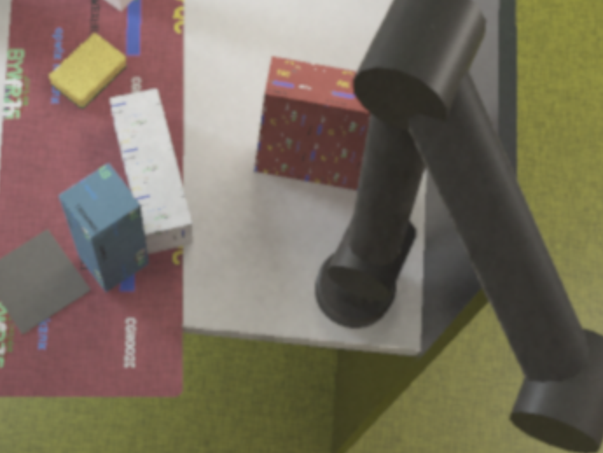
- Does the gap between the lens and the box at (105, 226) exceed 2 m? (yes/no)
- no
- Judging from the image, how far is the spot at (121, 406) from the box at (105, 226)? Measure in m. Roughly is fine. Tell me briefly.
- About 1.1 m apart.
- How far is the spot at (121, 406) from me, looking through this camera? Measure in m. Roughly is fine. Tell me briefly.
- The camera is 2.1 m from the spot at (121, 406).
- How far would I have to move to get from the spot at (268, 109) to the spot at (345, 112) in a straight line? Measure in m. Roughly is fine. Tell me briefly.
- It's about 0.1 m.
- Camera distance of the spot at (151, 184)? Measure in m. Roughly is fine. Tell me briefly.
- Around 1.3 m.
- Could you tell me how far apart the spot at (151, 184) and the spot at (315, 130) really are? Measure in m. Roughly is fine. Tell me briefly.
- Just about 0.2 m.
